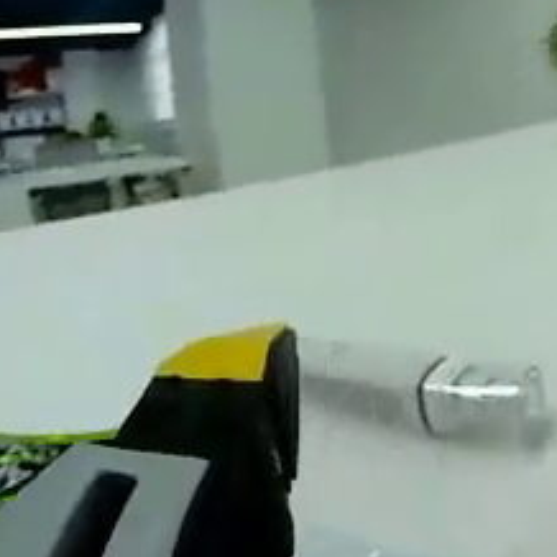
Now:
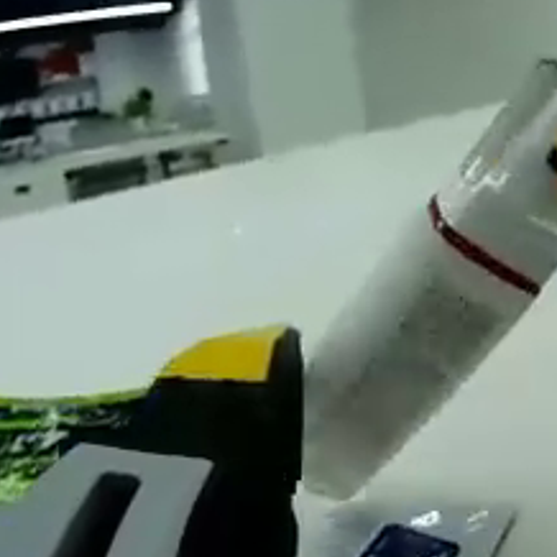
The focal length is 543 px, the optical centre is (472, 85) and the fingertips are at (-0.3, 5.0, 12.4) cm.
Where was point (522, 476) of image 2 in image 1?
[486, 539]
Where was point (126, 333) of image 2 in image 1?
[91, 370]
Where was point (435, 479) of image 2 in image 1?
[399, 542]
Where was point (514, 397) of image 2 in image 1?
[478, 459]
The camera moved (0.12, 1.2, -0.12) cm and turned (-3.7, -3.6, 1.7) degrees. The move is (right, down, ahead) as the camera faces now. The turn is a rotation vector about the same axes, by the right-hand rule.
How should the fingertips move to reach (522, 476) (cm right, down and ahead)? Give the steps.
In image 1: (486, 539)
Lens distortion: too large to triangulate
Depth by eye ≈ 13.3 cm
Right of the camera ≈ 1.5 cm
Down from the camera ≈ 11.9 cm
From the fingertips = (right, down, depth) - fingertips = (1.5, 11.9, 13.3) - (-0.3, 5.0, 12.4) = (1.8, 6.9, 0.9) cm
Is that point where the fingertips would close? no
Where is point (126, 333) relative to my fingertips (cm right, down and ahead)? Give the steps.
In image 1: (91, 370)
Lens distortion: too large to triangulate
Depth by eye ≈ 25.4 cm
Right of the camera ≈ -20.9 cm
Down from the camera ≈ 15.0 cm
From the fingertips = (right, down, depth) - fingertips = (-20.9, 15.0, 25.4) - (-0.3, 5.0, 12.4) = (-20.6, 10.0, 13.0) cm
Is that point where the fingertips would close? no
